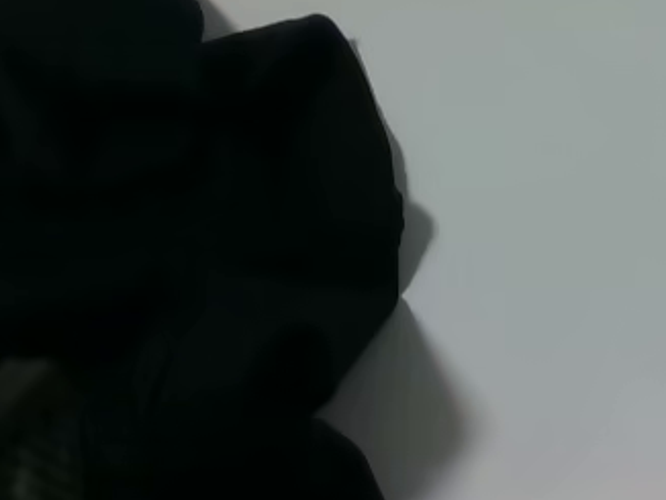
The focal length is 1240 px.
claw tip to the black cloth located at [111, 194] distance: 371 mm
